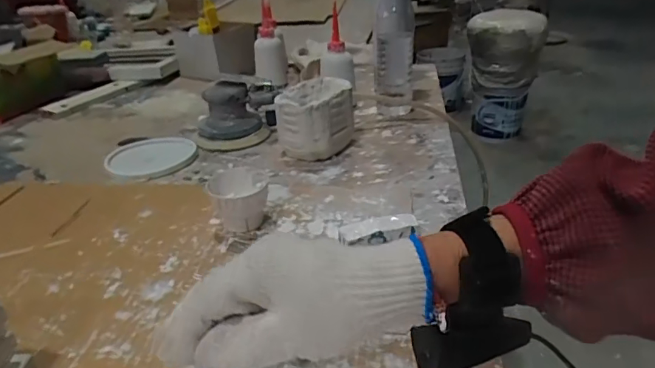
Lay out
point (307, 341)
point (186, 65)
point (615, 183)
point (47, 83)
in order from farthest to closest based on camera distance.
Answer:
point (186, 65)
point (47, 83)
point (615, 183)
point (307, 341)

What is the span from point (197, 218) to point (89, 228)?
0.377 feet

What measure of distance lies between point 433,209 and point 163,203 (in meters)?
0.310

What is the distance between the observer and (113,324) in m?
0.391

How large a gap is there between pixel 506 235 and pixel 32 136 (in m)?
0.807

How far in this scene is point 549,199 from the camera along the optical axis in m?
0.265

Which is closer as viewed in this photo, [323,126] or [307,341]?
[307,341]

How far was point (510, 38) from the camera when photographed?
2.456 meters

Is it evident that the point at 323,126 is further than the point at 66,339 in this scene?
Yes

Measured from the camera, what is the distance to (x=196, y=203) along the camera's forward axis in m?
0.567

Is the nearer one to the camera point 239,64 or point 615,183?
point 615,183

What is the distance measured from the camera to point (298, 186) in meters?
0.590

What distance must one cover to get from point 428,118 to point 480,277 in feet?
1.778

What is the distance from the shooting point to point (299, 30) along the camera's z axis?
166.8cm

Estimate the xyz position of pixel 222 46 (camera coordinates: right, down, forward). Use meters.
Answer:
(-0.225, -0.295, 1.043)

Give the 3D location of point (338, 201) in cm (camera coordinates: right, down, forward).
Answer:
(1.2, 2.0, 54.8)

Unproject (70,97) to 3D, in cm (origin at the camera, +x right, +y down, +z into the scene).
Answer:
(-51.5, -17.4, 97.5)

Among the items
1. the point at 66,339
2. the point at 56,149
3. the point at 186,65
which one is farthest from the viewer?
the point at 186,65

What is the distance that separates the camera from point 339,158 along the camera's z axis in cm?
66.6

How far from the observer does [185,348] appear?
0.872ft

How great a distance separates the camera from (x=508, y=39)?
8.068 ft

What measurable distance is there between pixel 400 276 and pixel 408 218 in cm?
22.6

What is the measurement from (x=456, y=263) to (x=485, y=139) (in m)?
2.649
